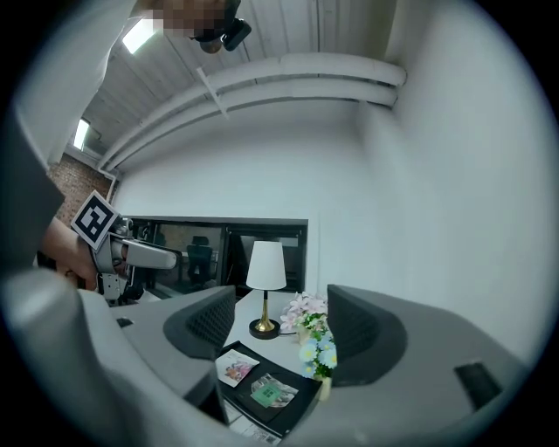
If I'm looking through this camera, how far away is the surface at (x=209, y=261)? Report lengths in inches.
58.3 inches

Need to know the nearer one: the surface at (x=362, y=154) or the surface at (x=169, y=176).
the surface at (x=362, y=154)

Depth check: which is nearer the camera, the surface at (x=346, y=168) or the surface at (x=264, y=325)?
the surface at (x=264, y=325)

Can you tell how far the surface at (x=292, y=138) is from the camera? Report lengths in inches.
50.6 inches

From the camera, how far is the surface at (x=308, y=229)? Report lengths in inches.
41.2 inches

The surface at (x=362, y=154) is how far from the surface at (x=346, y=168)? Report lengths in inches.
10.2 inches

